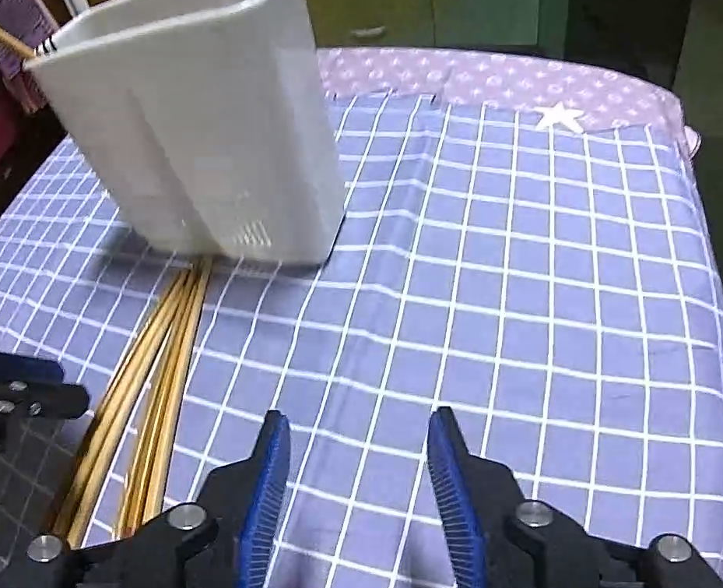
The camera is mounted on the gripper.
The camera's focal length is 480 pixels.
Camera-to-holder at (x=217, y=124) range in cm? Just the number.
Answer: 19.7
How much farther into the scene does the chopsticks at (x=155, y=373) lie than the surface at (x=80, y=561) in cm? Just the number.
Answer: 19.0
What distance is the blue-and-white checked cloth at (x=552, y=279) from the camera at in cm? Just the number.
Answer: 25.2
Would you say the surface at (x=135, y=333) lies more than 34 cm from where the camera is? Return a boolean.
Answer: False
Range to the surface at (x=12, y=122) in cm? Just the number.
Answer: 113.9
The holder at (x=217, y=124) from the chopsticks at (x=155, y=373), distance in cm? Just the number.
Answer: 14.2
